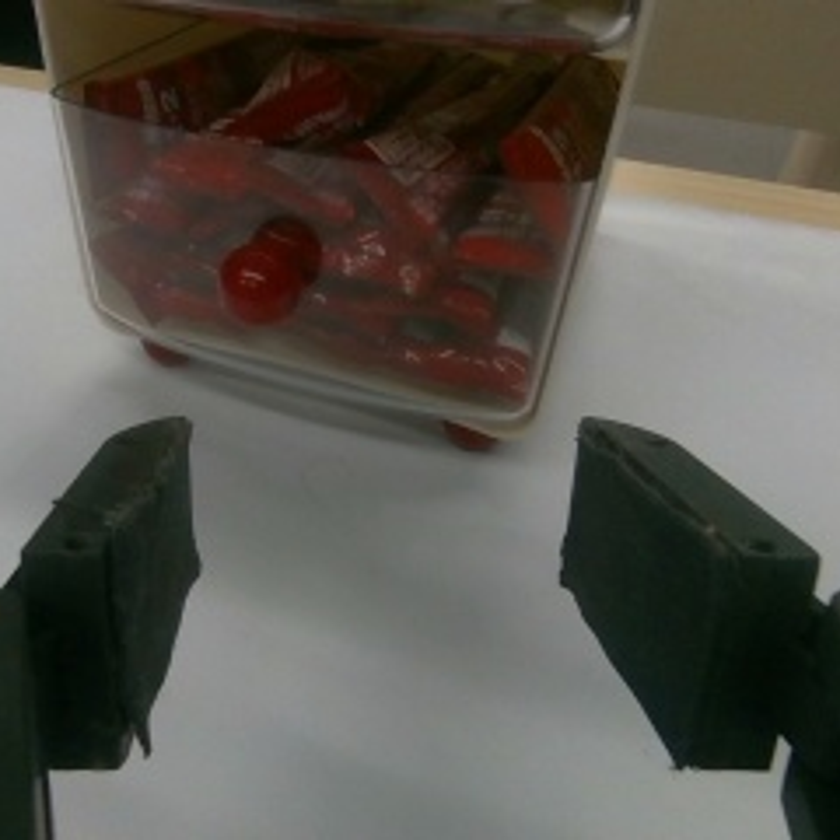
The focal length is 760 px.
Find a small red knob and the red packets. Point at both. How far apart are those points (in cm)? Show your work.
Small red knob: at (267, 274), depth ≈ 15.6 cm
Red packets: at (313, 106), depth ≈ 17.1 cm
Difference in the image plane ≈ 4.2 cm
Depth difference = 17.1 - 15.6 = 1.5 cm
Total distance = sqrt(difference in the image plane^2 + depth difference^2) = sqrt(4.2^2 + 1.5^2) = 4.5 cm
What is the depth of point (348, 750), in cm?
14.2
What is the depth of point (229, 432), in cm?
20.9
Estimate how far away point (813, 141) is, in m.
1.565
